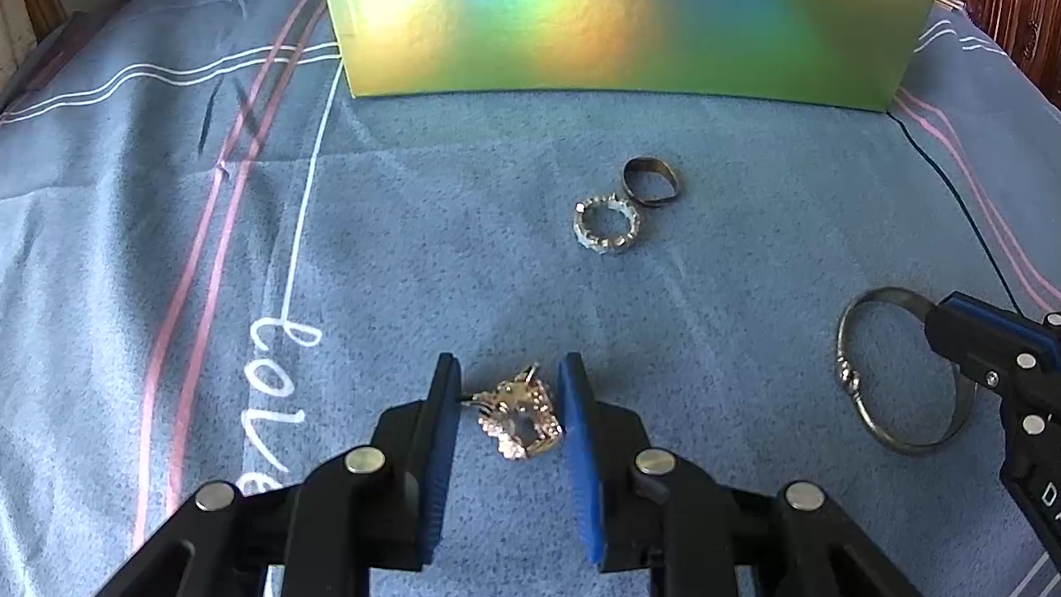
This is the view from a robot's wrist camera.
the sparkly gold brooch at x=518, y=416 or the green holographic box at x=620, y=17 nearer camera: the sparkly gold brooch
